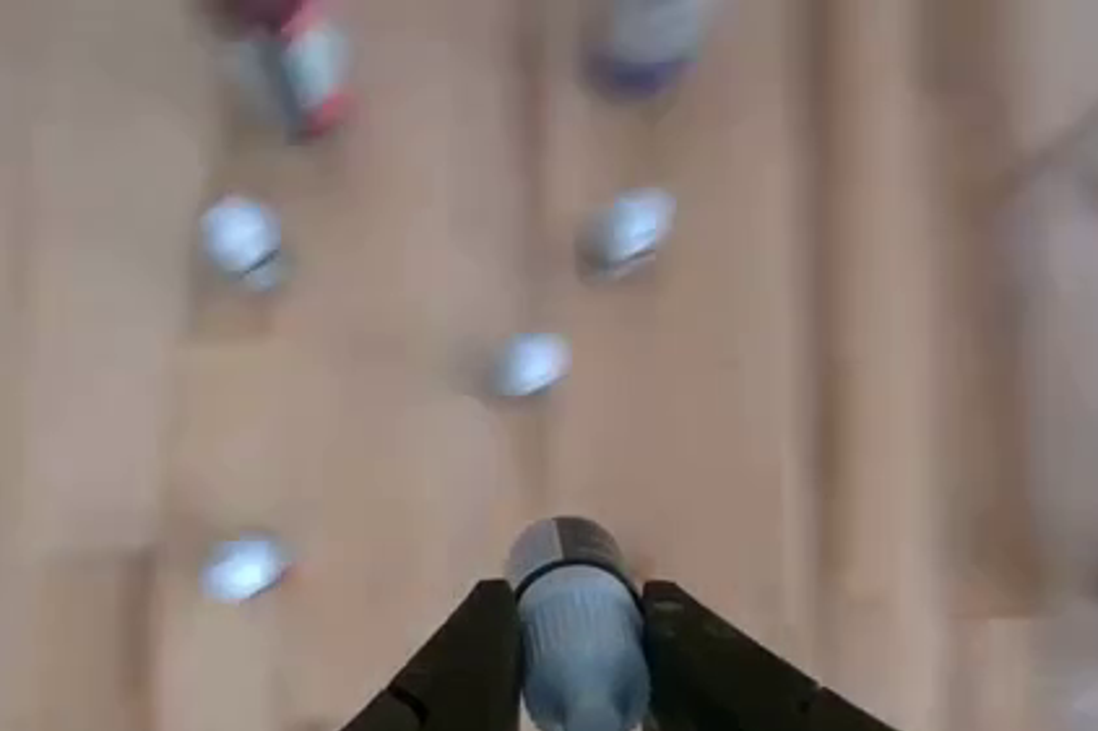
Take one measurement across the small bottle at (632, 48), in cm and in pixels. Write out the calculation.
Real size ≈ 3.4 cm
Edges: (594, 48), (698, 48)
Size in pixels = 698 - 594 = 104 px
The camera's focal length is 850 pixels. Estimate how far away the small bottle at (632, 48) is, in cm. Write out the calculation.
Distance from the camera = focal length * real size / size in pixels = 850 * 3.4 / 104 = 27.8 cm
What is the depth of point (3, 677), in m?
0.274
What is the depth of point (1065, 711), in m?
0.291
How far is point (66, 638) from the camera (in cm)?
27.6
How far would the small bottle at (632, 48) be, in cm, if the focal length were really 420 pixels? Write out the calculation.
Distance from the camera = focal length * real size / size in pixels = 420 * 3.4 / 104 = 13.7 cm
